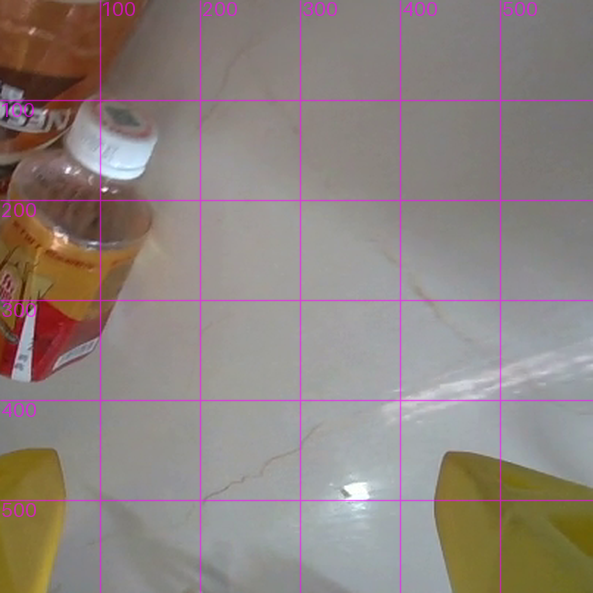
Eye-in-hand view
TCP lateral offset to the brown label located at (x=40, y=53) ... 2.8 in left.
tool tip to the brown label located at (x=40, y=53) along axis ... 5.3 in.
